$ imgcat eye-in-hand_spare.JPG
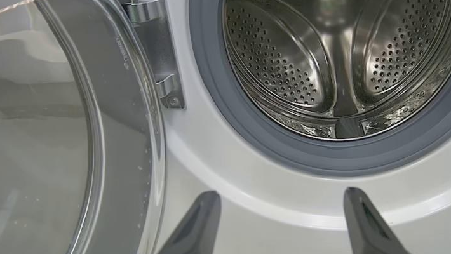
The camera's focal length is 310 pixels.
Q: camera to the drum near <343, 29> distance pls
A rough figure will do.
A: 57 centimetres
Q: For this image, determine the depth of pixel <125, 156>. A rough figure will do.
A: 27 centimetres
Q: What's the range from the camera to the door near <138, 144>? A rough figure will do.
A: 28 centimetres
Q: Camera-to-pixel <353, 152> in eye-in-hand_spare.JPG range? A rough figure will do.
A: 37 centimetres
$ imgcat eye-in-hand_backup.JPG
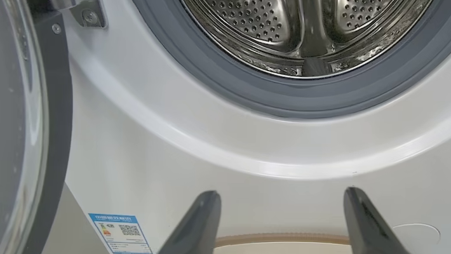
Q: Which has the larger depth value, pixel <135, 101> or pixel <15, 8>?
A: pixel <135, 101>
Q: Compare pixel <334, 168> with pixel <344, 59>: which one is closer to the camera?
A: pixel <344, 59>
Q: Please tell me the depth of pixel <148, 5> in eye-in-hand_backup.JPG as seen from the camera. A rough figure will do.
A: 29 centimetres
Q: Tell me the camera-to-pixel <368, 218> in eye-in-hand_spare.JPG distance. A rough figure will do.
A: 9 centimetres
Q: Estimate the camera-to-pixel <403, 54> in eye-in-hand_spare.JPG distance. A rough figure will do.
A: 54 centimetres
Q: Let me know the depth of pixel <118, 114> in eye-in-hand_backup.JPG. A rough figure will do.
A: 35 centimetres
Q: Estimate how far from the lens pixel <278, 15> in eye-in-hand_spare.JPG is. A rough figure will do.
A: 57 centimetres
